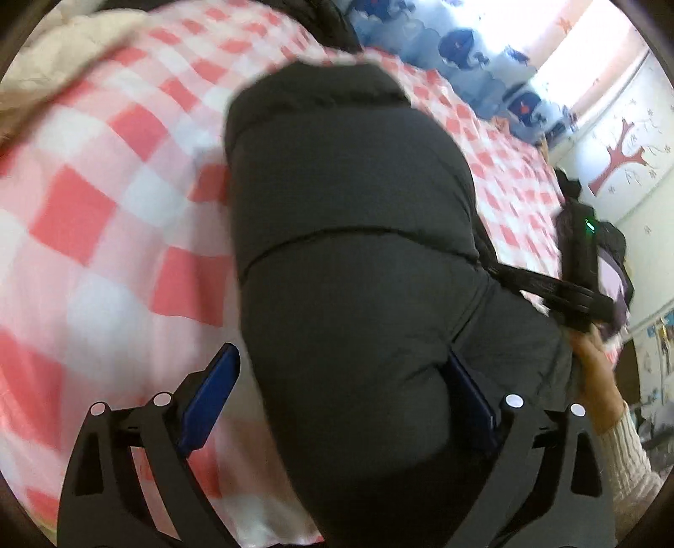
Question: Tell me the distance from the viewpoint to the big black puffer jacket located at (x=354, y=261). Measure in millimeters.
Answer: 103 mm

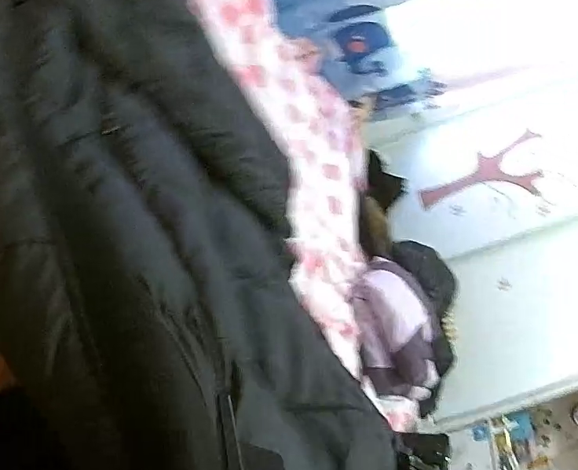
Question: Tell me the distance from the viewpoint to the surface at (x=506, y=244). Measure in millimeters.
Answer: 1968 mm

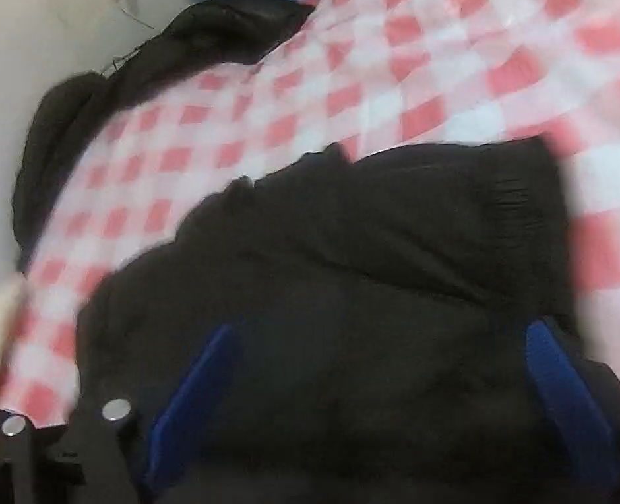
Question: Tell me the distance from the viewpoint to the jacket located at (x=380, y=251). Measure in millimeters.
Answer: 258 mm

